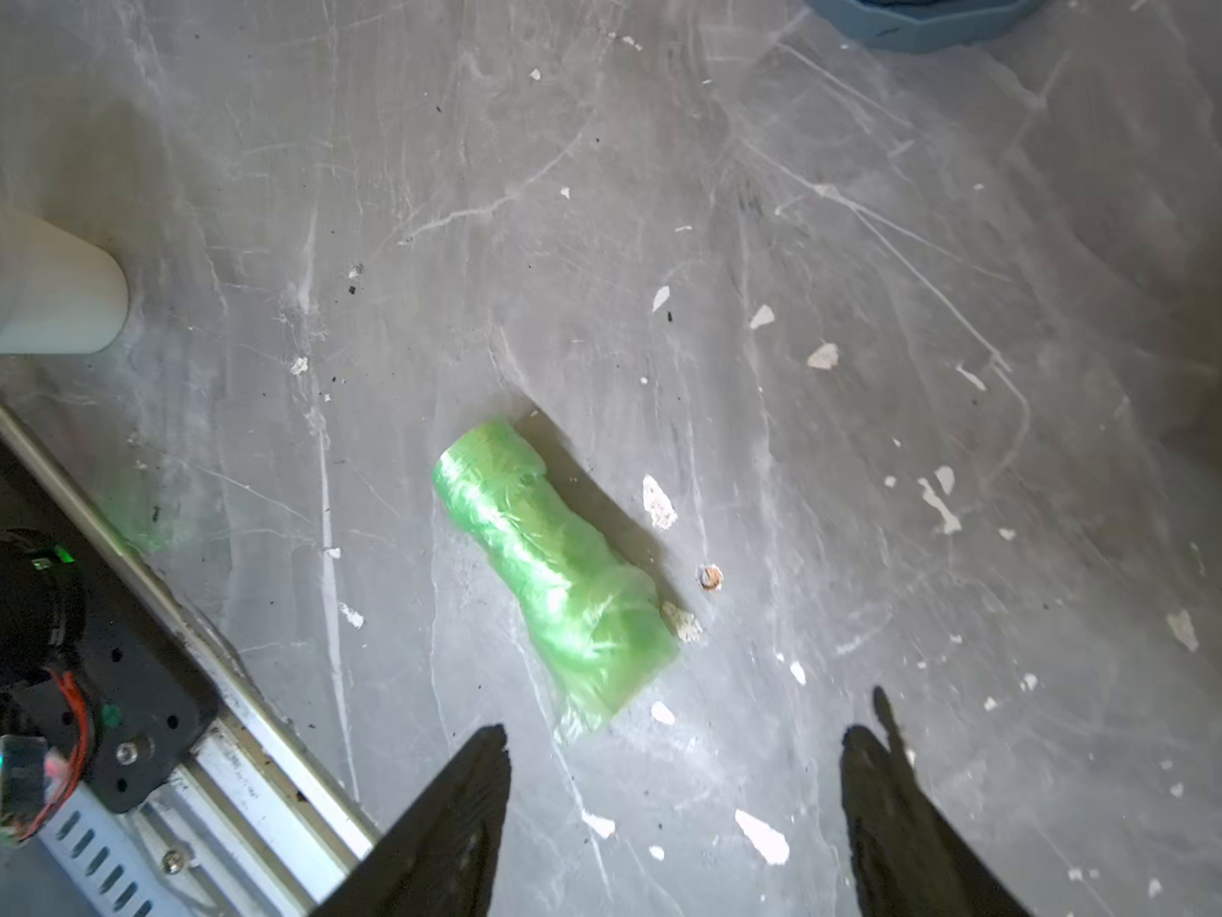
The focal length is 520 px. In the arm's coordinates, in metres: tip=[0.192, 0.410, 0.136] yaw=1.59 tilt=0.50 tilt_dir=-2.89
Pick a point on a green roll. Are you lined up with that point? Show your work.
Green roll: at (586, 600)
Going straight down, the gripper lands at: (701, 596)
Error right in the image ~ -0.040 m
Error up in the image ~ 0.006 m
Image right, in the arm's axes = (cos(yaw), sin(yaw)) = (cos(1.59), sin(1.59)) = (-0.019, 1.000)
Image up, in the arm's axes = (-sin(yaw), cos(yaw)) = (-1.000, -0.019)
Move = error right * image right + error up * image up = -0.040 * (-0.019, 1.000) + 0.006 * (-1.000, -0.019) = (-0.005, -0.040) m
New position = tip + move = (0.192, 0.410) + (-0.005, -0.040) = (0.187, 0.370) m
Length of the move = sqrt((-0.005)**2 + (-0.040)**2) = 0.040 m
Lined up (within 0.02 m)? 0.040 >= 0.02, so no
